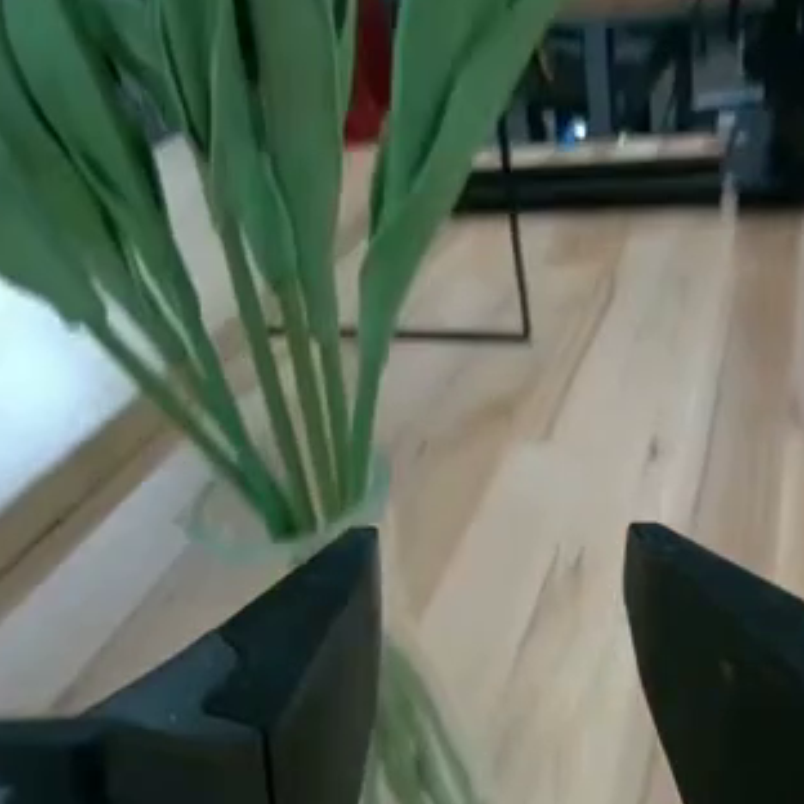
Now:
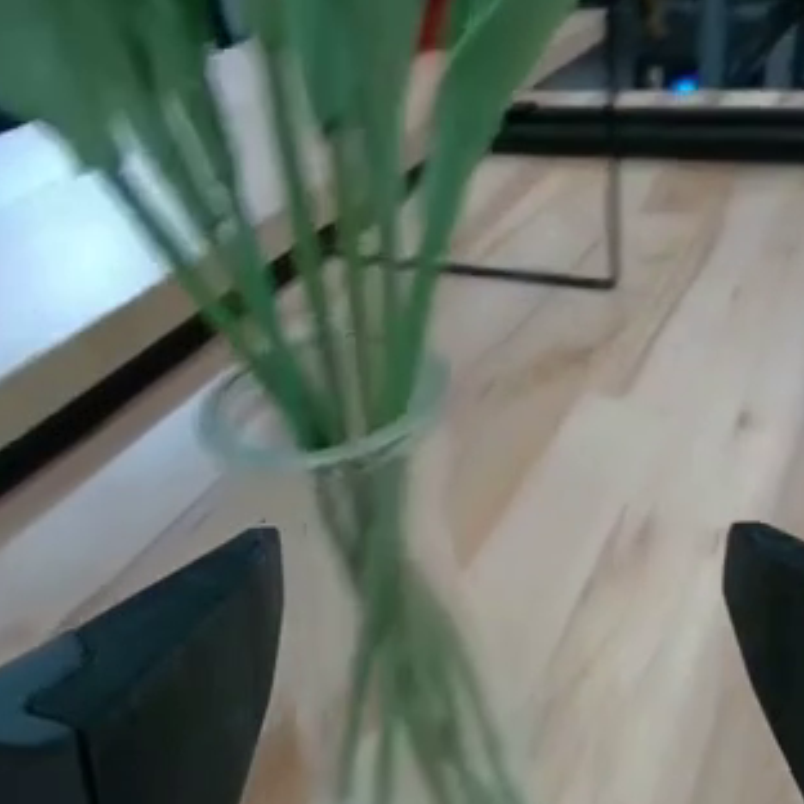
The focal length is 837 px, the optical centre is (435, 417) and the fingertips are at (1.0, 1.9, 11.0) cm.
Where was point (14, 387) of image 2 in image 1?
[12, 516]
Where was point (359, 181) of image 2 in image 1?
[303, 317]
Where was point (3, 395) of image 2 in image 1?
[4, 524]
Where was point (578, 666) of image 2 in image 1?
[530, 693]
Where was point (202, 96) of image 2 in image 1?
[168, 258]
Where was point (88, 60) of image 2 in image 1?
[67, 229]
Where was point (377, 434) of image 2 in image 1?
[339, 519]
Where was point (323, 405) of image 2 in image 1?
[287, 494]
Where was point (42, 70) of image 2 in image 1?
[31, 247]
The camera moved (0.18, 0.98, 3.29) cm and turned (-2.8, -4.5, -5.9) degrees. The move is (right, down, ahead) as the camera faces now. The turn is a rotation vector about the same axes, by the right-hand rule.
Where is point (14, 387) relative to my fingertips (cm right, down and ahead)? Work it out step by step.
In image 1: (12, 516)
Lens distortion: small
Corrected for the turn = (12, 516) rotated by (2.8, 4.5, 5.9) degrees = (87, 433)
Shift in x = 87 − 14 = 73 px
Pixels from centre = 87 − 435 = -348 px
Depth = (focal length × move right − pixels from centre × move ahead) ÷ shift = (837 × 0.18 − (-348) × 3.29) ÷ 73 = (150.66 − (-1144.92)) ÷ 73 = 1295.58 ÷ 73 = 17.7 cm
Right of the camera = (x − centre x) × depth ÷ focal length = (14 − 435) × 17.7 ÷ 837 = -8.9 cm
Down from the camera = (y − centre y) × depth ÷ focal length = (387 − 417) × 17.7 ÷ 837 = -0.6 cm
Offset = (right, down, depth) − fingertips = (-8.9, -0.6, 17.7) − (1.0, 1.9, 11.0) = (-9.9, -2.5, 6.7) cm
Would the fingertips close on that exact spot? no
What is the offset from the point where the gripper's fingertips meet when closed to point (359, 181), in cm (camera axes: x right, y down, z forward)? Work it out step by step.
In image 1: (303, 317)
Lens distortion: small
Corrected for the turn = (303, 317) rotated by (2.8, 4.5, 5.9) degrees = (382, 267)
Shift in y = 267 − 181 = 86 px
Pixels from centre = 267 − 417 = -150 px
Depth = (focal length × move down − pixels from centre × move ahead) ÷ shift = (837 × 0.98 − (-150) × 3.29) ÷ 86 = (820.26 − (-493.5)) ÷ 86 = 1313.76 ÷ 86 = 15.3 cm
Right of the camera = (x − centre x) × depth ÷ focal length = (359 − 435) × 15.3 ÷ 837 = -1.4 cm
Down from the camera = (y − centre y) × depth ÷ focal length = (181 − 417) × 15.3 ÷ 837 = -4.3 cm
Offset = (right, down, depth) − fingertips = (-1.4, -4.3, 15.3) − (1.0, 1.9, 11.0) = (-2.4, -6.2, 4.3) cm
Would the fingertips close on that exact spot? no
